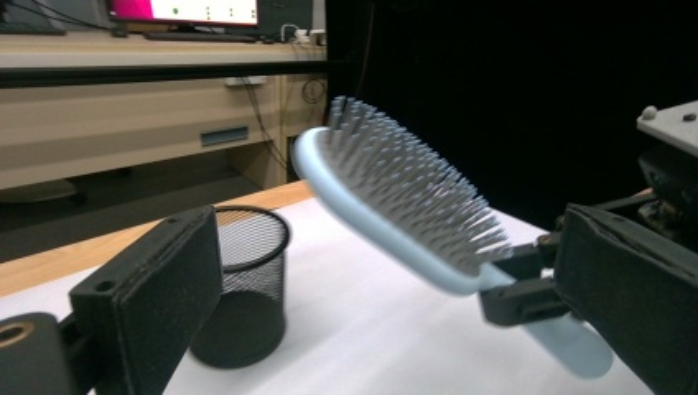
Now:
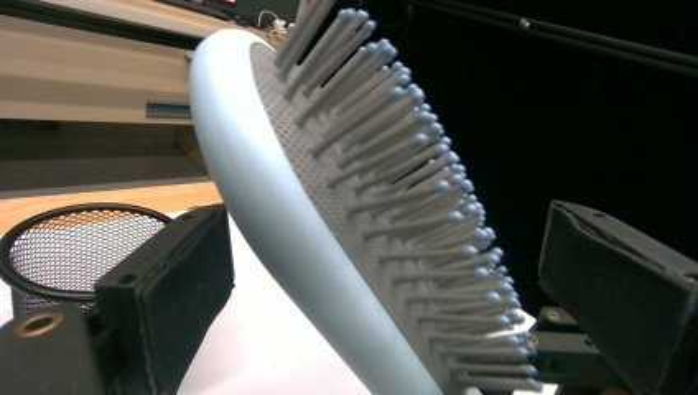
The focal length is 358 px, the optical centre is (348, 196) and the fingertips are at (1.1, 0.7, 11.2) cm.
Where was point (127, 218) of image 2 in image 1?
[252, 216]
